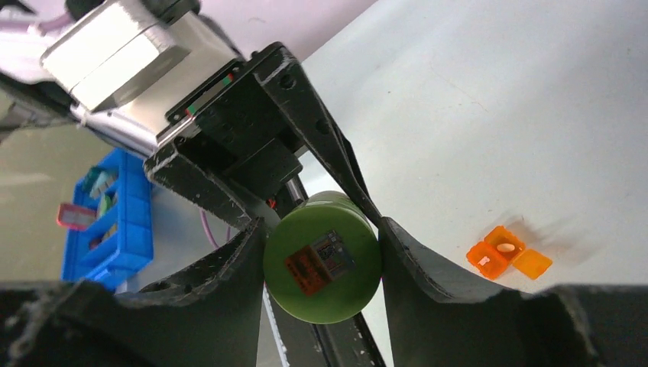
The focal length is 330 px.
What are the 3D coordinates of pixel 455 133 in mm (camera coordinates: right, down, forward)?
(193, -78, 494)

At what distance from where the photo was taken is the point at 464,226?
17.07 inches

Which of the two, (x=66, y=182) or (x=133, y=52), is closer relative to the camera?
(x=133, y=52)

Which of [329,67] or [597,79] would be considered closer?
[597,79]

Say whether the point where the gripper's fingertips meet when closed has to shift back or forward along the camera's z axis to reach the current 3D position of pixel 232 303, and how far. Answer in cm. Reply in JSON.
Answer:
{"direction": "back", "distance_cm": 7.2}

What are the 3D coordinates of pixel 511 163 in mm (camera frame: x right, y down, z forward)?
(247, -29, 436)

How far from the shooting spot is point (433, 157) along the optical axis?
496mm

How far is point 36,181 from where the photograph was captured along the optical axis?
115.0 cm

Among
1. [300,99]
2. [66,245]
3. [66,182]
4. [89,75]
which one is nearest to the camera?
[89,75]

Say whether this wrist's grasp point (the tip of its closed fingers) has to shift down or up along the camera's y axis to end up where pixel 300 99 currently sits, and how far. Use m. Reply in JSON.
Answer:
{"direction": "up", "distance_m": 0.061}

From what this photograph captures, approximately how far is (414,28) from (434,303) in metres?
0.658

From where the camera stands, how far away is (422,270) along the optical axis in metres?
0.085

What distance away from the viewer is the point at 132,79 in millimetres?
123

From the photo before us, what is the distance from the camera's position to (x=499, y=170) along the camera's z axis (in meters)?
0.440

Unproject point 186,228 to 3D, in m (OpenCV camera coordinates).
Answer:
(-0.306, 0.096, 0.717)

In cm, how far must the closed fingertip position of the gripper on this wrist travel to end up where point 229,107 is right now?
7.9

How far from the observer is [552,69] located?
1.505 feet

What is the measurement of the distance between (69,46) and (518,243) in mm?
423

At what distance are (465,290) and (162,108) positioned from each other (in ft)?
0.533

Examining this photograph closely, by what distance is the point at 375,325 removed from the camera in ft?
1.445

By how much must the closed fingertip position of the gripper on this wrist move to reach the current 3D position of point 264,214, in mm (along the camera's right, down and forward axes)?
(-39, 2, 60)

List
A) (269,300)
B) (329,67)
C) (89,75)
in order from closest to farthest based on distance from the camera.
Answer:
(89,75) < (269,300) < (329,67)

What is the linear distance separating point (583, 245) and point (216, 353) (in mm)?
429

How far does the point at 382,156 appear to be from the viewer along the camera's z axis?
21.34 inches

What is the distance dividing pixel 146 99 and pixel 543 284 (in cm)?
42.0

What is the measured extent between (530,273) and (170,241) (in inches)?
26.86
